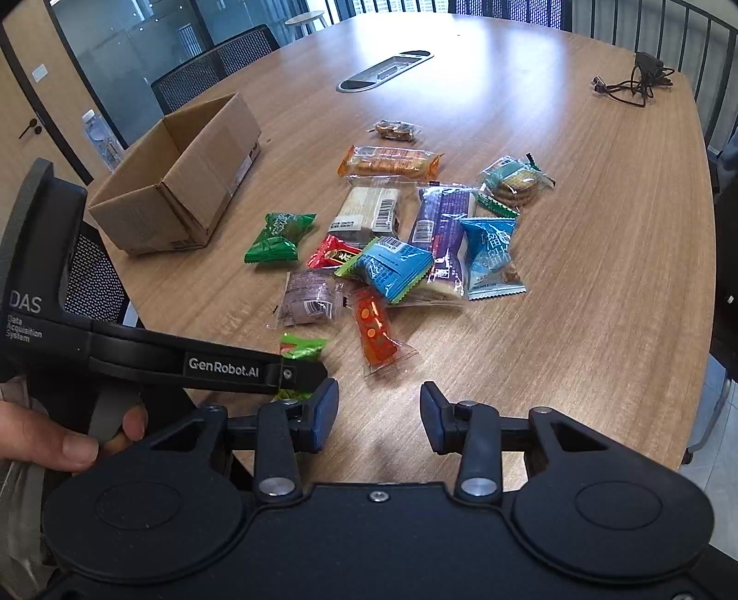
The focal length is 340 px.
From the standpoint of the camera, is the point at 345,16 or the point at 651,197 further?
the point at 345,16

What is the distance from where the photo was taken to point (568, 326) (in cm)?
23.1

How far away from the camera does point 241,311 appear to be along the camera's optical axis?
0.29 m

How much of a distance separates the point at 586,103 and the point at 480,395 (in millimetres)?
496

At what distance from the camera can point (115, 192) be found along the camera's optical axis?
0.34 metres

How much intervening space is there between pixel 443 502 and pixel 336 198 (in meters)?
0.34

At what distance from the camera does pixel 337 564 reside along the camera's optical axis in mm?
39

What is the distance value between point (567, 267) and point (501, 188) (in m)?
0.10

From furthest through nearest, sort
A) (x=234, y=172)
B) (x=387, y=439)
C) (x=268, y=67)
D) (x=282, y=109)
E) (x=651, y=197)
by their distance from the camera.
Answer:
(x=268, y=67)
(x=282, y=109)
(x=234, y=172)
(x=651, y=197)
(x=387, y=439)

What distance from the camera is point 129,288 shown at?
0.35 meters

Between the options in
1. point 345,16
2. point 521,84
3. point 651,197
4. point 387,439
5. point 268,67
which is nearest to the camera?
point 387,439

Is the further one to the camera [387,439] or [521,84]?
[521,84]

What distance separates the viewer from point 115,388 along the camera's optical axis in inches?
4.40

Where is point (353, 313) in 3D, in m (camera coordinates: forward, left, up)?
(0.264, 0.020, -0.006)

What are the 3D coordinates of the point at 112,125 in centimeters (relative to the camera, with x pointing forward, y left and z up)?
(140.0, 161.0, 109.2)

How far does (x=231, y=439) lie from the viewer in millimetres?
85

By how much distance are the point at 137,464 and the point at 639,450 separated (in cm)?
26.5

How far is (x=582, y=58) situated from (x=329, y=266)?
0.74 metres

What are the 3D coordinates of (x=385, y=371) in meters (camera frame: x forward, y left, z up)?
(0.236, -0.005, -0.045)

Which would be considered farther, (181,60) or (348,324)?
(181,60)

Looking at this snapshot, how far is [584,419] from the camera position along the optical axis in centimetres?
19.2

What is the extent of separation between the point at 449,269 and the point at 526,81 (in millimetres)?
460

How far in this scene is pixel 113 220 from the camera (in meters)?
0.31
